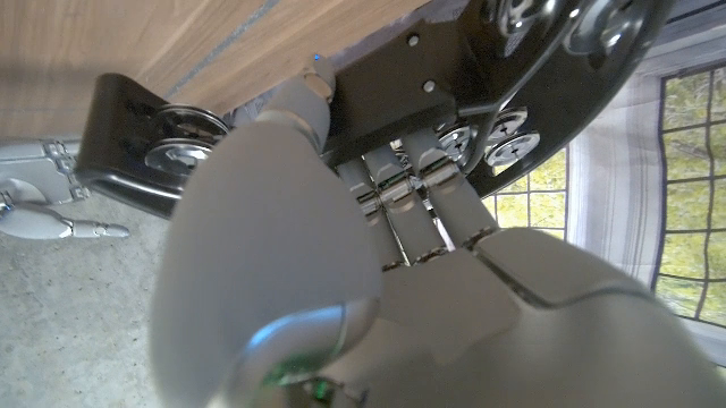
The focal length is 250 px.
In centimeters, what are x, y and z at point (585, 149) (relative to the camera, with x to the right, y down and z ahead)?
(37.4, -9.2, 41.3)

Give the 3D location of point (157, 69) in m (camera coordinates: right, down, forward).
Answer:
(-0.381, -0.247, 0.480)

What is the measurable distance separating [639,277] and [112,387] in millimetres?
1285

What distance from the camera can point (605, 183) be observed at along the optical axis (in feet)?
1.350

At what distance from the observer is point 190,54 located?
1.506 ft

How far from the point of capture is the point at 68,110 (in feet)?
1.806

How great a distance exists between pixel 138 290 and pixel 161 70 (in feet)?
2.157

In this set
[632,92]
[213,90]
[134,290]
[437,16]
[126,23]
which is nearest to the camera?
[126,23]

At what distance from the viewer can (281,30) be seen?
1.505ft

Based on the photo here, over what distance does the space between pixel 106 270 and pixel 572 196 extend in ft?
3.818

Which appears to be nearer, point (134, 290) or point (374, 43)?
point (374, 43)

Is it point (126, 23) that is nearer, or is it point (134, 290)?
point (126, 23)

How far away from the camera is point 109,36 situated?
0.359 metres

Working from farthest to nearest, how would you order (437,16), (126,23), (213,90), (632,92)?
(213,90) > (437,16) > (632,92) > (126,23)

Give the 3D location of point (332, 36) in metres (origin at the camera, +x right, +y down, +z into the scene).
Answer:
(-0.052, -0.339, 0.536)

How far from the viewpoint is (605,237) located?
429 mm

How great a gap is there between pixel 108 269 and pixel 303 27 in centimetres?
83.8

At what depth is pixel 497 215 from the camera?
0.498 meters

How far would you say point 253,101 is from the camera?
0.821 metres

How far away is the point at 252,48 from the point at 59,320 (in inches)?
31.99

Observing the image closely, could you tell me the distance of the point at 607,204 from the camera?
0.417 m

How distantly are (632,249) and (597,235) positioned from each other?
50mm

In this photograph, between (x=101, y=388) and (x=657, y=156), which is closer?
(x=657, y=156)
